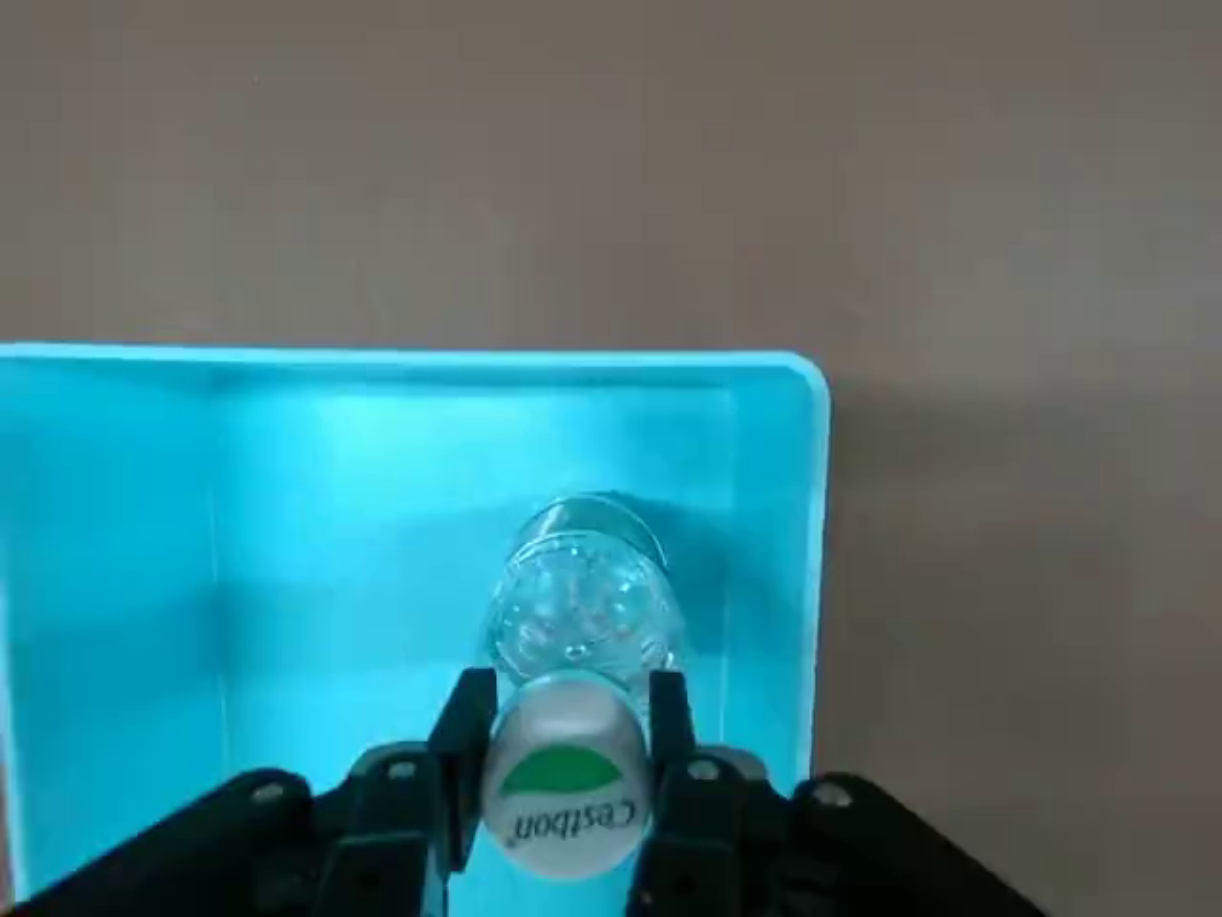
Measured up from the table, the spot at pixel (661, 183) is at 0.0 centimeters.
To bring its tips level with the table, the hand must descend 15.6 centimeters.
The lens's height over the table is 30.5 centimeters.
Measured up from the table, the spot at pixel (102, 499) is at 5.8 centimeters.
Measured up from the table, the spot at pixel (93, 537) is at 6.3 centimeters.
